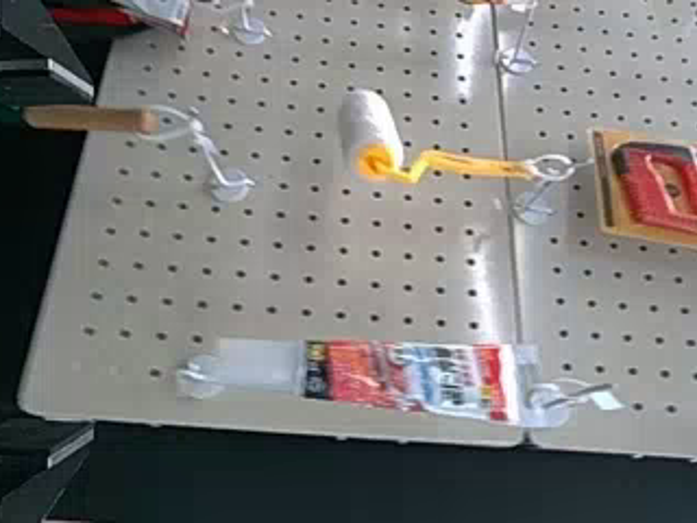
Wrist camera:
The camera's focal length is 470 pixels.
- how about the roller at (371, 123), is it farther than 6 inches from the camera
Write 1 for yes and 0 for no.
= 1
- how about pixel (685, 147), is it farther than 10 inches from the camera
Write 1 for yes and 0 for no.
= 1
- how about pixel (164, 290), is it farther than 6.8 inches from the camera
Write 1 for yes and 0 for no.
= 1
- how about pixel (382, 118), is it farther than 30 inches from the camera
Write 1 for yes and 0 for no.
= 0
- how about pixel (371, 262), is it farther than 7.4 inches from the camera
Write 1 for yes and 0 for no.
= 1
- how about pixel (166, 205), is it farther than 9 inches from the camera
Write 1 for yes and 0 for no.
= 1
